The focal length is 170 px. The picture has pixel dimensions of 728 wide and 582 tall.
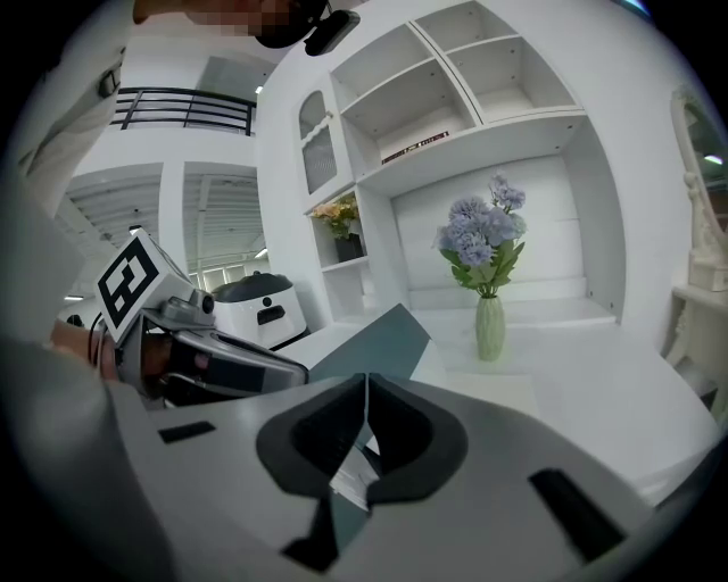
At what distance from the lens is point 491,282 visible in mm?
253

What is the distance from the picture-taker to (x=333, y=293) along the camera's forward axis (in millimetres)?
761

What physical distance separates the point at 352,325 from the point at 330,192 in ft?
1.703

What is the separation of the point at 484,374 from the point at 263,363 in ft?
1.089

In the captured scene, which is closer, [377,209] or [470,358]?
[470,358]

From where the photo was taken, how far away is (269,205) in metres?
1.402

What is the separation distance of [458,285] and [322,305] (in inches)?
35.15

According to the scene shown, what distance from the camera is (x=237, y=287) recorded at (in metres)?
0.803

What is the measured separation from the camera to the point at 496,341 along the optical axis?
0.267m

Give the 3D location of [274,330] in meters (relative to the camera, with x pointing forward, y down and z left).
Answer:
(0.904, 0.220, 0.525)

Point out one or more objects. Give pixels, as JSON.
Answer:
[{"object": "cover", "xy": [375, 340]}]

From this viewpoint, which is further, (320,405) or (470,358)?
(470,358)

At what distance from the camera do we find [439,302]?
2.204ft

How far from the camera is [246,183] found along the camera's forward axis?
6.270ft

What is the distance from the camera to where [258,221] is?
11.056ft

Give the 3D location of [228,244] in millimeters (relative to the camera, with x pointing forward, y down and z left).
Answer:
(4055, -1341, 3961)

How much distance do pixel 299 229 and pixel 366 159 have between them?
765 millimetres

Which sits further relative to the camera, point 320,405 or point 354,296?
point 354,296
